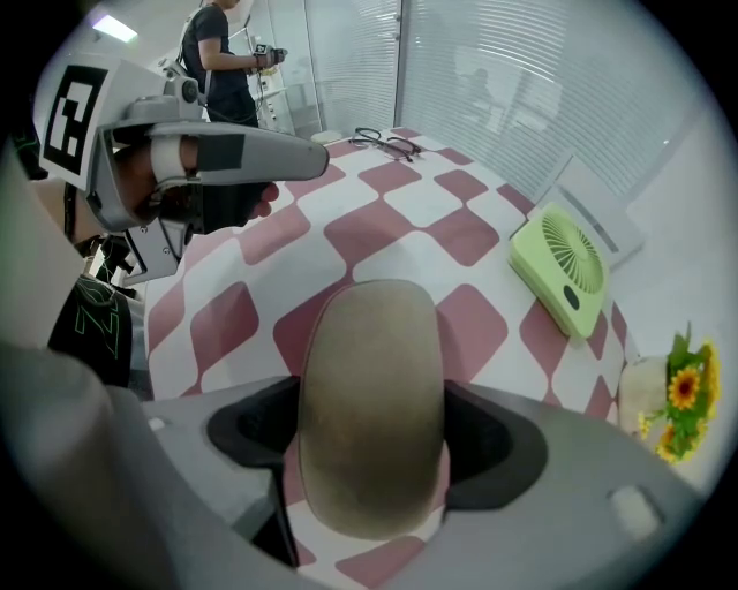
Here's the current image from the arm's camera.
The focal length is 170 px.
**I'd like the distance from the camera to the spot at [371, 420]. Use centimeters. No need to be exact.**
6 cm

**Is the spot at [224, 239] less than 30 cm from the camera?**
yes

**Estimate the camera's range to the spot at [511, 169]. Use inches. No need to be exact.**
18 in

